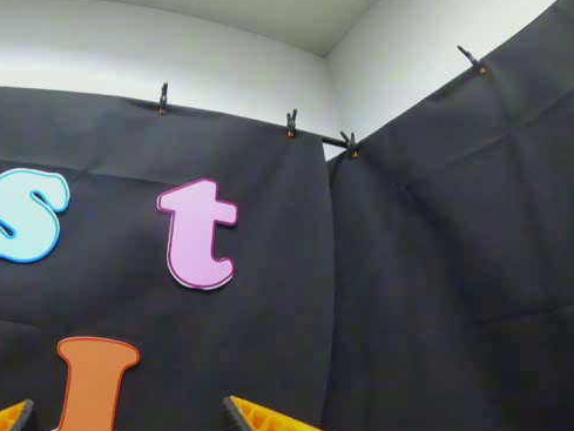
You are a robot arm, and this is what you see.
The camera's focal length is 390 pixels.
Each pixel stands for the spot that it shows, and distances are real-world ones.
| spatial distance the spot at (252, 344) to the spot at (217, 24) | 2.42m. |
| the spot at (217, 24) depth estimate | 2.33m. |
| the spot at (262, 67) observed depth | 2.33m. |
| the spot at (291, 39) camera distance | 2.57m. |
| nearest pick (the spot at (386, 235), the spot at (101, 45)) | The spot at (386, 235). |
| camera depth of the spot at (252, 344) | 0.79m. |
